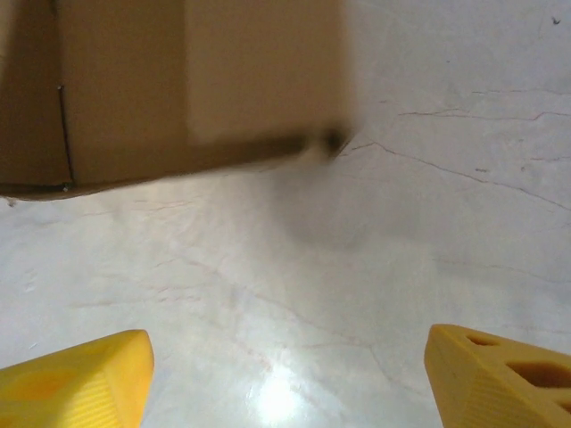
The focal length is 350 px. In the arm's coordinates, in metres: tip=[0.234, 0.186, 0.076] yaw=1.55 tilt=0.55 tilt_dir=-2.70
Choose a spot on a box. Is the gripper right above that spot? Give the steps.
Box: at (161, 89)
Going straight down, the gripper lands at: (324, 298)
Error right in the image ≈ -0.075 m
Error up in the image ≈ 0.098 m
Image right, in the arm's axes = (cos(yaw), sin(yaw)) = (cos(1.55), sin(1.55)) = (0.021, 1.000)
Image up, in the arm's axes = (-sin(yaw), cos(yaw)) = (-1.000, 0.021)
Move = error right × image right + error up × image up = -0.075 × (0.021, 1.000) + 0.098 × (-1.000, 0.021) = (-0.100, -0.073) m
Goal = tip + move = (0.234, 0.186) + (-0.100, -0.073) = (0.134, 0.113) m
Length of the move = √((-0.100)² + (-0.073)²) = 0.124 m
Lined up (within 0.02 m)? 0.124 ≥ 0.02, so no
